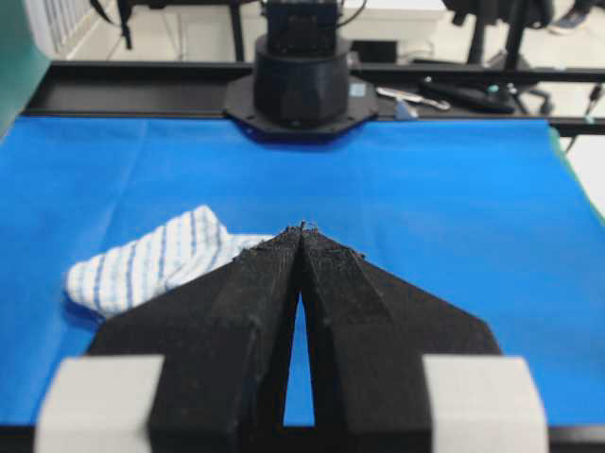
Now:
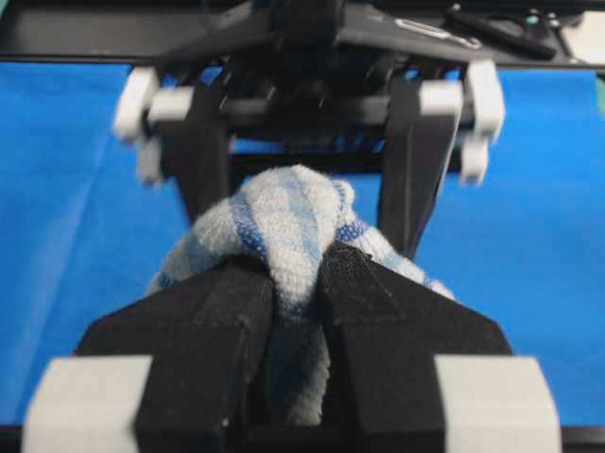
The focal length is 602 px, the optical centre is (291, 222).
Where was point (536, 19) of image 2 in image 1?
[497, 87]
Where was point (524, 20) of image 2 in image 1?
[486, 88]
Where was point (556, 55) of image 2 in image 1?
[514, 112]
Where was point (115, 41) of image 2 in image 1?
[136, 103]
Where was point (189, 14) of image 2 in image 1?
[199, 84]
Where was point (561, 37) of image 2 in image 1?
[518, 100]
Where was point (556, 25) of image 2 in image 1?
[514, 91]
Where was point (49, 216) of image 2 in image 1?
[81, 225]
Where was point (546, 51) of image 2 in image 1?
[506, 109]
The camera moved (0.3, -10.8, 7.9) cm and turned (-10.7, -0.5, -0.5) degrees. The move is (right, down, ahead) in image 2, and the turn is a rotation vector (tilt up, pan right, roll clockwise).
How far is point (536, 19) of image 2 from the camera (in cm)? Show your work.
Same point in image 1: (497, 87)
Lens distortion: small
Corrected for the turn = (497, 87) rotated by (10.7, 0.5, 0.5) degrees = (518, -36)
Parallax in y = -36 − 19 = -55 px
Pixels from centre = -36 − 222 = -258 px
Depth = (focal length × move down − pixels from centre × move ahead) / parallax = (602 × (-10.8) − (-258) × 7.9) / (-55) = (-6501.6 − (-2038.2)) / (-55) = -4463.4 / (-55) = 81.2 cm
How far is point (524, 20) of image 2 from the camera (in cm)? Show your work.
Same point in image 1: (486, 88)
Lens distortion: small
Corrected for the turn = (486, 88) rotated by (10.7, 0.5, 0.5) degrees = (506, -35)
Parallax in y = -35 − 20 = -55 px
Pixels from centre = -35 − 222 = -257 px
Depth = (focal length × move down − pixels from centre × move ahead) / parallax = (602 × (-10.8) − (-257) × 7.9) / (-55) = (-6501.6 − (-2030.3)) / (-55) = -4471.3 / (-55) = 81.3 cm
